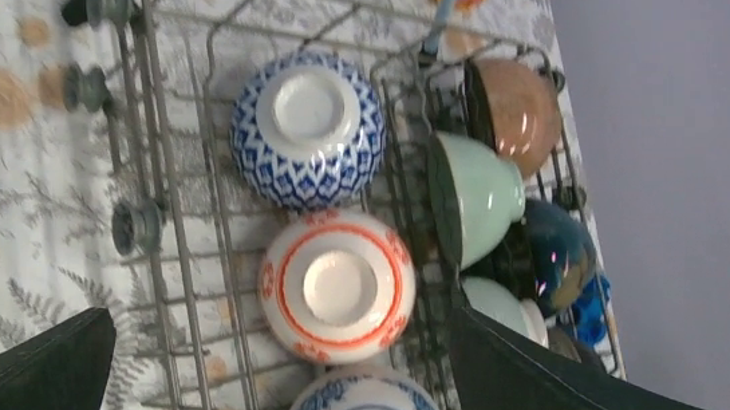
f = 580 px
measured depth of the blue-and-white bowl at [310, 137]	0.38 meters
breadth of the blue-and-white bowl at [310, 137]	0.11 meters
